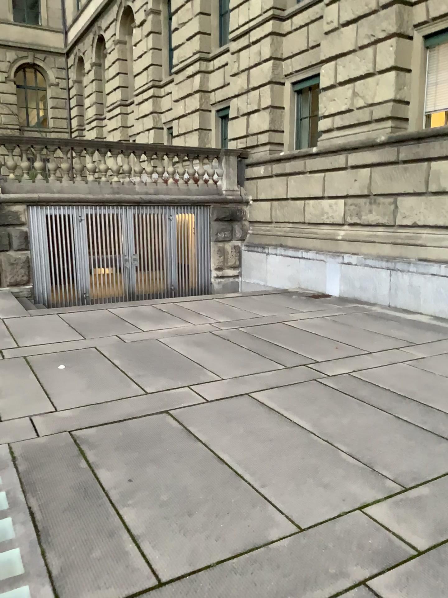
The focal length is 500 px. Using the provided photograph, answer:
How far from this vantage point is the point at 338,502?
104 inches

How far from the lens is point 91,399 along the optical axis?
4.02 m

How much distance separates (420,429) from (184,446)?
1658 mm

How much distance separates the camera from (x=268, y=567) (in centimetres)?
215

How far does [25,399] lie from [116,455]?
4.20 ft

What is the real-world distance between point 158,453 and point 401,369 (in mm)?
2679

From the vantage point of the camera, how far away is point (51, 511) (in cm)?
253

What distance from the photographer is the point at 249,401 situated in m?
4.04

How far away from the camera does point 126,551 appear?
2.25 metres

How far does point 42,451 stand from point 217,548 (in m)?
1.44

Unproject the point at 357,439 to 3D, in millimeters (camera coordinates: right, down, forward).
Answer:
(907, 992, 3352)

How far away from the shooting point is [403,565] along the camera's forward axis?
2.17m

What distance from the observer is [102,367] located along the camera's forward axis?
482 centimetres

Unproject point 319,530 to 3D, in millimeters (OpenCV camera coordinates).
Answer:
(469, 1154, 2406)

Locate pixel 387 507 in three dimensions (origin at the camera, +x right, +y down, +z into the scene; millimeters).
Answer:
(860, 1122, 2592)

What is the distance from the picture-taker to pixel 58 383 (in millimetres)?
4375
